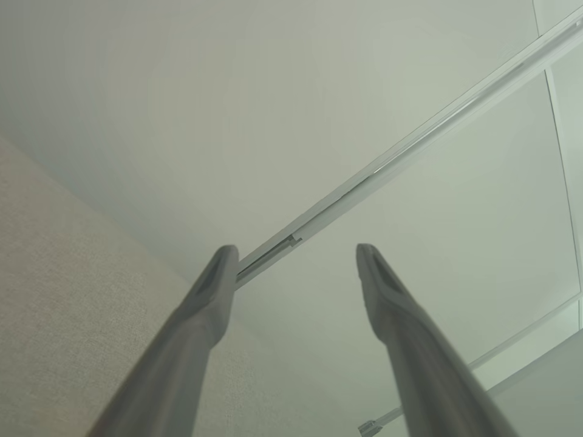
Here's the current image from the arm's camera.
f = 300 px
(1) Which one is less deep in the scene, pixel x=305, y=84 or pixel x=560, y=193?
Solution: pixel x=305, y=84
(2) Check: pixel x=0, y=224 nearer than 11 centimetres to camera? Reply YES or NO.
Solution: NO
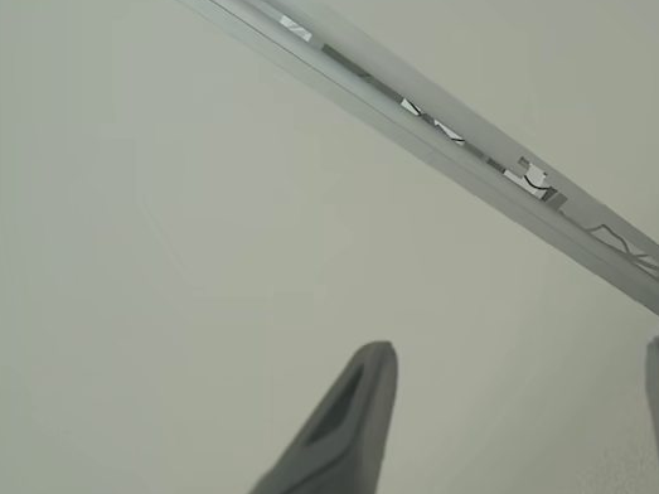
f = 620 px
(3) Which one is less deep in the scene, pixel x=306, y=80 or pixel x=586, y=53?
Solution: pixel x=586, y=53
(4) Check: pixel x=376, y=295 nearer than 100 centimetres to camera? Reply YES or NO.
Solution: YES
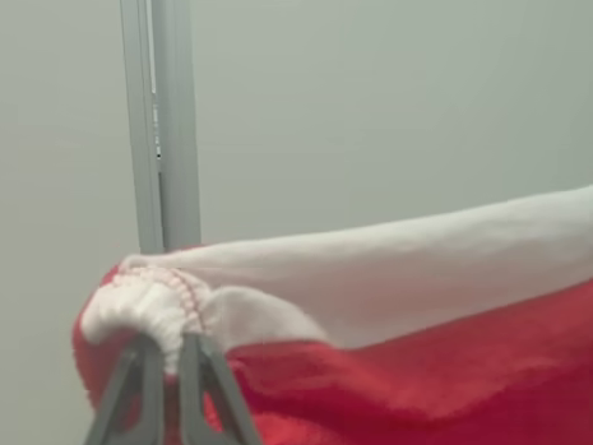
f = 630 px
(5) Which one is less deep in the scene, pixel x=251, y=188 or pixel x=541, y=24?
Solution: pixel x=251, y=188
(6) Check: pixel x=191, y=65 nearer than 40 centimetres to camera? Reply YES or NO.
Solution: NO
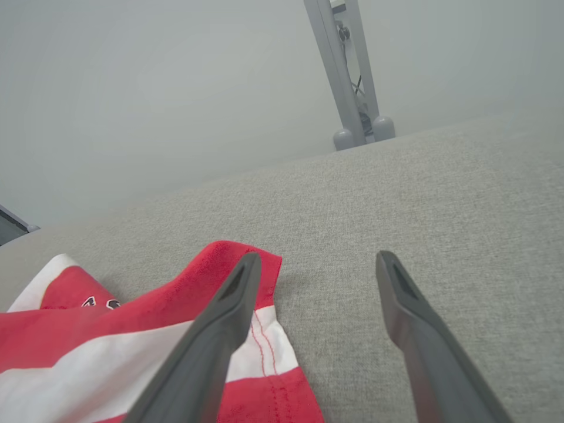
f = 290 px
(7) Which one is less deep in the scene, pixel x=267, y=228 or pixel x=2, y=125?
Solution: pixel x=267, y=228
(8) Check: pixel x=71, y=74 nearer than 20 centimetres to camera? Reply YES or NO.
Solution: NO
